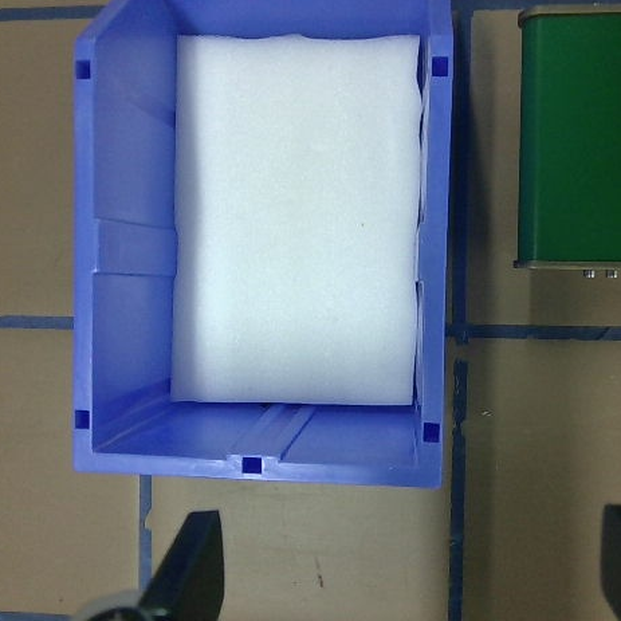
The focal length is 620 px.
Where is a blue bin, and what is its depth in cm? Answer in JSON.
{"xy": [130, 427], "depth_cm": 37.6}
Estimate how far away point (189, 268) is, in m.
0.434
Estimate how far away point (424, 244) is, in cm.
32.0
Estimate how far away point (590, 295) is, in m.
0.444
